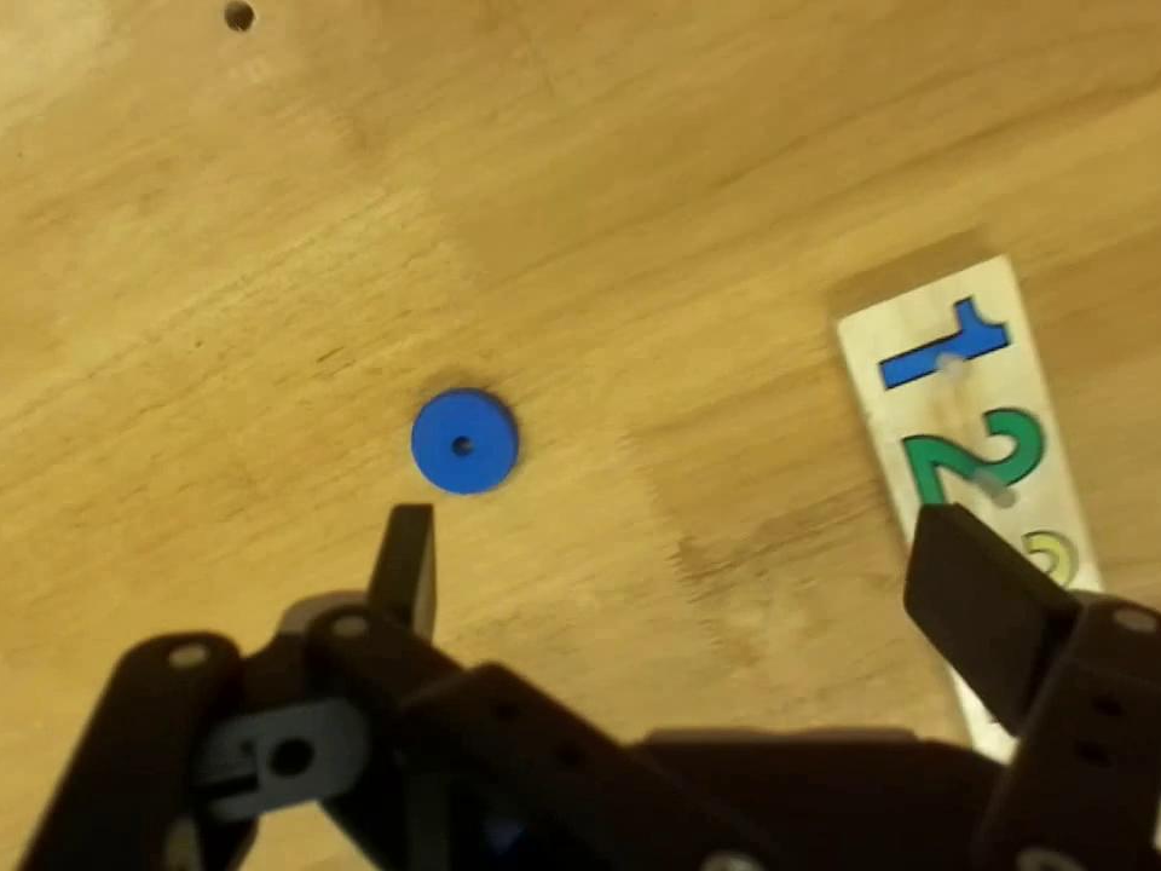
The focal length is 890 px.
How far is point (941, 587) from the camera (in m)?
0.151
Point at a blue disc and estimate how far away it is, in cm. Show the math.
Pixel: (466, 427)
Endpoints: (411, 442), (518, 442)
Size in pixels = 518 - 411 = 107 px
Real size ≈ 3.8 cm
Depth = focal length * real size / size in pixels = 890 * 3.8 / 107 = 31.6 cm
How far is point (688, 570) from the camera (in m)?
0.326
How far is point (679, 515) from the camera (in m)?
0.320
